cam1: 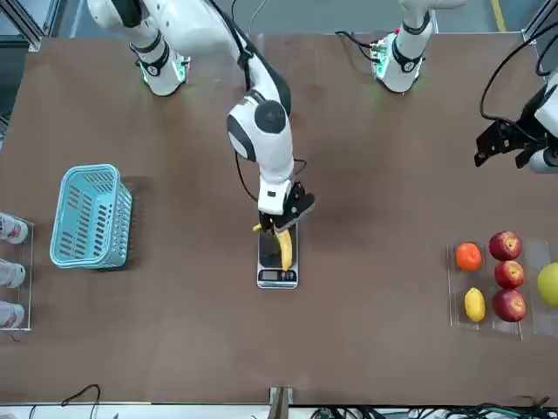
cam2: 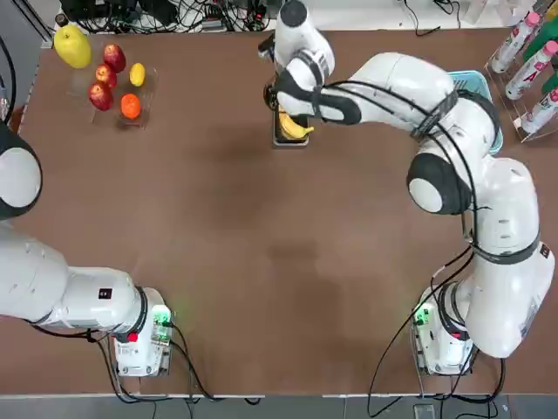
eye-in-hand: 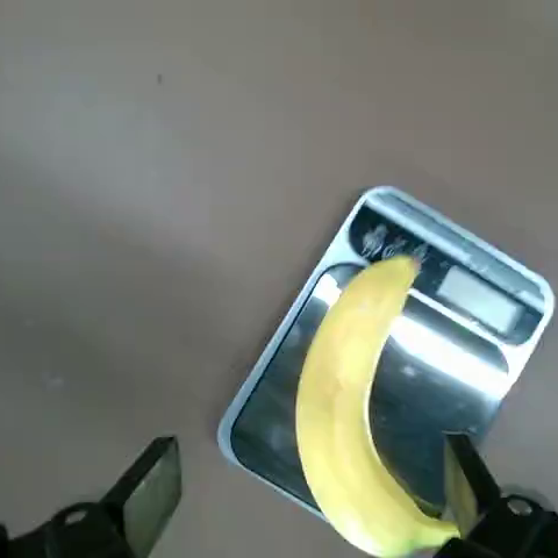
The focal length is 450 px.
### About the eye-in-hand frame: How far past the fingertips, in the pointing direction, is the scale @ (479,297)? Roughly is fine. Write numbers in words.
fourteen centimetres

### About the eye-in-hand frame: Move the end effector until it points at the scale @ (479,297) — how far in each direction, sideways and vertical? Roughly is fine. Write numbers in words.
right: ten centimetres; up: three centimetres

